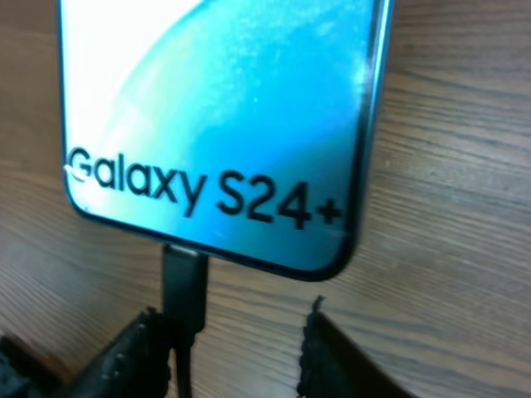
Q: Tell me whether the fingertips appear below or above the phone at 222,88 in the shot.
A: below
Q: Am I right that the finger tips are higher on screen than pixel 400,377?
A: yes
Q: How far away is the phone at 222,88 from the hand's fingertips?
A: 2.4in
